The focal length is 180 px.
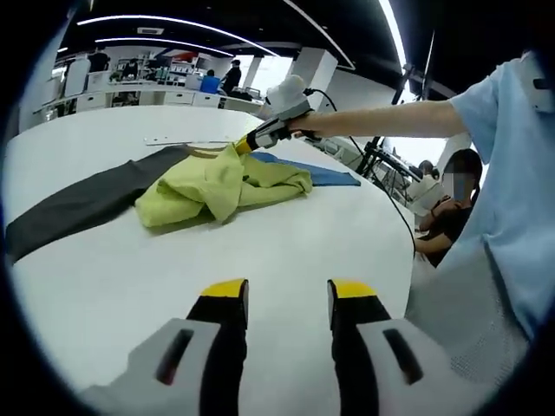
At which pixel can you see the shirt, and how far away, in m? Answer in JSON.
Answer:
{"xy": [217, 186], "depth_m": 0.227}

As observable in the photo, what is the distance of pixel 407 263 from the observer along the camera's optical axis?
12.20 inches

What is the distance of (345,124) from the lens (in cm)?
29.5

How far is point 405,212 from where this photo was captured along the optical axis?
593 millimetres

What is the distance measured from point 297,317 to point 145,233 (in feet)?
0.631

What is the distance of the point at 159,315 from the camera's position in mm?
106

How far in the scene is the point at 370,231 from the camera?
1.207 feet

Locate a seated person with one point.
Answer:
[451, 208]

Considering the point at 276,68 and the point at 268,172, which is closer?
the point at 268,172

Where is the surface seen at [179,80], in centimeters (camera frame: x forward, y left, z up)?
(396.8, 330.4, 380.4)

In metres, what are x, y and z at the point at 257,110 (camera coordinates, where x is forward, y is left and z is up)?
(2.749, 0.482, 1.546)

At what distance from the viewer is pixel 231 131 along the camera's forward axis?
0.604 meters

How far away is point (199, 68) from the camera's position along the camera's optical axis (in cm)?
356.3

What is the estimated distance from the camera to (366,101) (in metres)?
4.139

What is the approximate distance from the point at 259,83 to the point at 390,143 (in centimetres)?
586.8

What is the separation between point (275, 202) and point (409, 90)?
5.047 metres

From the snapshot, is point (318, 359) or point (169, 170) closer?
point (318, 359)

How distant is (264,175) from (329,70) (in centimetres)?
486.9

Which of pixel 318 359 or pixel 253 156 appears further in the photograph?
pixel 253 156
